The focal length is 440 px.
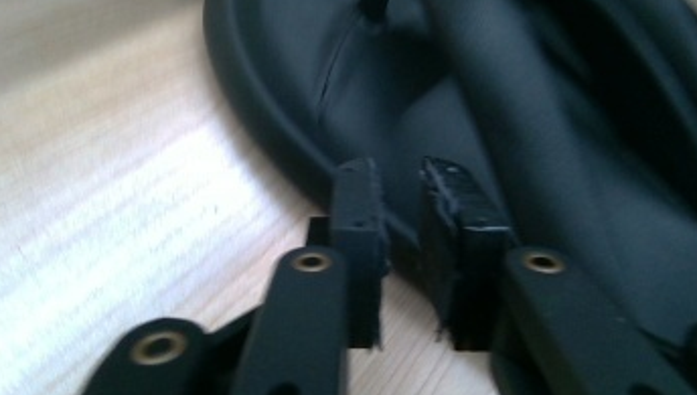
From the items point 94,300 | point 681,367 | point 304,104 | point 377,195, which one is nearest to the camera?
point 681,367

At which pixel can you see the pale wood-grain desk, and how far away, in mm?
[98, 219], 134 mm

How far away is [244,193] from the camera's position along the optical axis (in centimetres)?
14.9

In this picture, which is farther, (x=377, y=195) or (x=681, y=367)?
(x=377, y=195)

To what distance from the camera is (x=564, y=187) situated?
10.5 cm

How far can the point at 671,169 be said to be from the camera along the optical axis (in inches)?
6.84

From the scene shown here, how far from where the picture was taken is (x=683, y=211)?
17.4 centimetres

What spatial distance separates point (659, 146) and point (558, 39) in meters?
0.060

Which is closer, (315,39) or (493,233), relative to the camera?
(493,233)

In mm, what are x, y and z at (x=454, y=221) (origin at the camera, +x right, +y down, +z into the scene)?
(20, 4, 82)

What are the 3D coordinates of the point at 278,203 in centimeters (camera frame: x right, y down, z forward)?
(-2.4, 0.2, 15.2)

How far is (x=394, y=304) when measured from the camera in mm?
152

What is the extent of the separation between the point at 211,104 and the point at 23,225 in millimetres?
68

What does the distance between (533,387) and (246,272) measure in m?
0.096

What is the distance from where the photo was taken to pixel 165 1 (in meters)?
0.164

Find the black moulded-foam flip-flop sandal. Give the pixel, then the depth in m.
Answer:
(556,148), 0.106 m

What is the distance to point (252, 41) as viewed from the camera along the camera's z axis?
0.151 metres

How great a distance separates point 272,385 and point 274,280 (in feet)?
0.065

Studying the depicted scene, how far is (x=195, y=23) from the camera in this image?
0.164 meters
